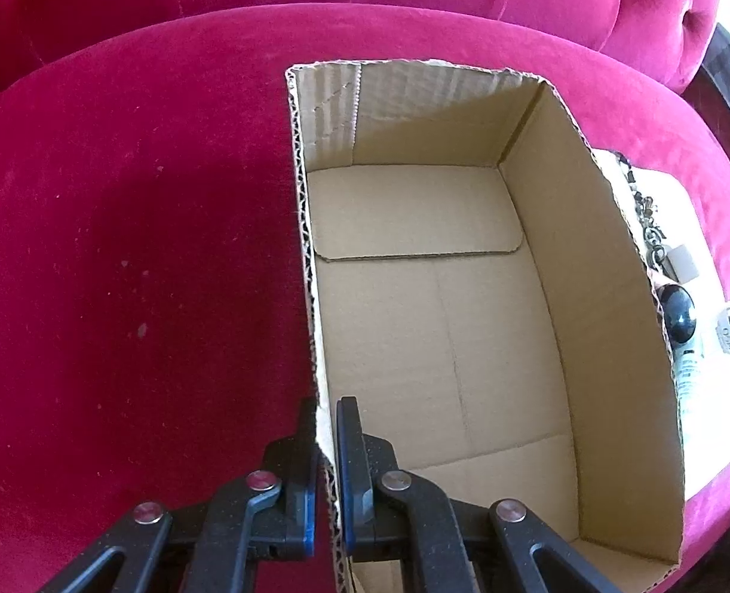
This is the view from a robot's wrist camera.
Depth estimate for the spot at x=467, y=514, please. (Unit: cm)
~6.8 cm

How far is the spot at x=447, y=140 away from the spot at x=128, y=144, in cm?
~18.7 cm

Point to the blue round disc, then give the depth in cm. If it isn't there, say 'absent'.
absent

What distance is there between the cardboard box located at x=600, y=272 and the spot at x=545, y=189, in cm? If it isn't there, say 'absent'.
~5.0 cm

